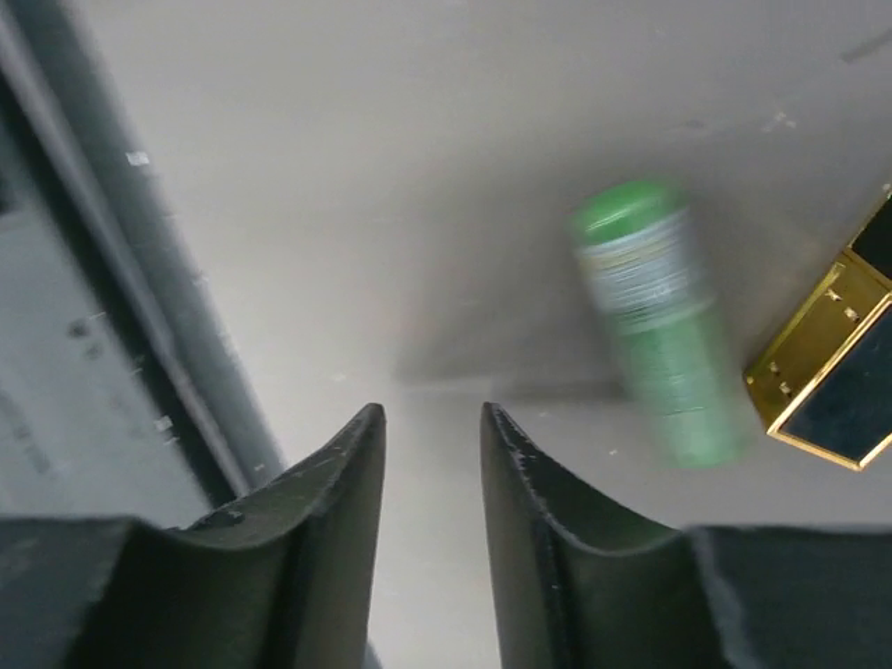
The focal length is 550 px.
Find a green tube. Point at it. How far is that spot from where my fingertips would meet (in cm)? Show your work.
Where the fingertips would meet: pixel (432, 413), depth ≈ 14.9 cm
Green tube: pixel (643, 272), depth ≈ 13.0 cm
Forward = object depth - fingertip depth = 13.0 - 14.9 = -1.9 cm
Right of the fingertips ≈ 5.1 cm
Down from the fingertips ≈ -3.6 cm
Distance = √(forward² + right² + down²) = √((-1.9)² + 5.1² + (-3.6)²) = 6.5 cm
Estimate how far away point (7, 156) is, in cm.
15.1
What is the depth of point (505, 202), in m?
0.129
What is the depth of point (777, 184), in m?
0.115
